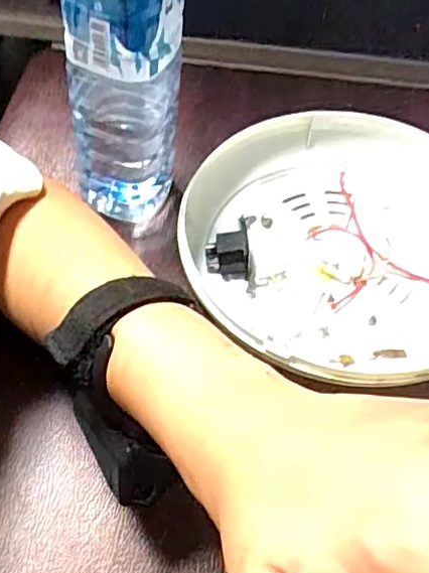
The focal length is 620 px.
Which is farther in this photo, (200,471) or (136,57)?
(136,57)

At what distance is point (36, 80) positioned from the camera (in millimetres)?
556

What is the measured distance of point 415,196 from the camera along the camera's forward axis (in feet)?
1.500

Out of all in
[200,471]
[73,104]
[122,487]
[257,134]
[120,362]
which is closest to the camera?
[200,471]

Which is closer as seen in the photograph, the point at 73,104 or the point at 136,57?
the point at 136,57

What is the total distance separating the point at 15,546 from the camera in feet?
1.012

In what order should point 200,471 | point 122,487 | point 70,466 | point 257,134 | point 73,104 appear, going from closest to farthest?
point 200,471 → point 122,487 → point 70,466 → point 73,104 → point 257,134

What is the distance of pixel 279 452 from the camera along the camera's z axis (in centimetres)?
18.6

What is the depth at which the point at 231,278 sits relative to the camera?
1.366ft

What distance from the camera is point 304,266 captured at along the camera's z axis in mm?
424

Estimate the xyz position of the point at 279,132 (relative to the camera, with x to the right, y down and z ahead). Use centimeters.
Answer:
(4.2, -10.5, 46.6)

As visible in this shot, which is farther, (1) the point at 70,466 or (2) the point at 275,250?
(2) the point at 275,250

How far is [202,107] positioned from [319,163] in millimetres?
149

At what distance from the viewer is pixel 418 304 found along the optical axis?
1.367 feet

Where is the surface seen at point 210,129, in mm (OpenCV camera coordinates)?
(-7, -138, 582)

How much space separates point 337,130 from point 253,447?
32.9 centimetres

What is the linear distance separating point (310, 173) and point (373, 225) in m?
0.056

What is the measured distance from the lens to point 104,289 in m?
0.272

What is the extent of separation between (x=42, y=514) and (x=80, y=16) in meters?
0.264

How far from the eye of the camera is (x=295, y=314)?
1.341 ft

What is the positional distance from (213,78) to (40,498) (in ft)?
1.268

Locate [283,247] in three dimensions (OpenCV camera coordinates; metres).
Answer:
(0.043, -0.024, 0.434)
